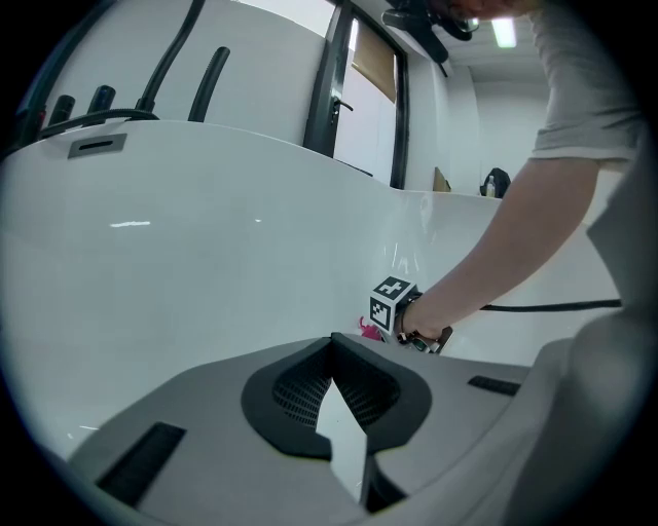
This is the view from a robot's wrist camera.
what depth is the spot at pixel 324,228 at 0.29 m.
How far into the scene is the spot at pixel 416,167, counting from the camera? 1.03 m.
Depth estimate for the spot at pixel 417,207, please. 0.40 m.
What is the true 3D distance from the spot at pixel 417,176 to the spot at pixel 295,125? 0.97 m.
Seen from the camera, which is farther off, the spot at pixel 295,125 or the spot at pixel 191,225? The spot at pixel 295,125.
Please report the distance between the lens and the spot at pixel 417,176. 1.04 m.
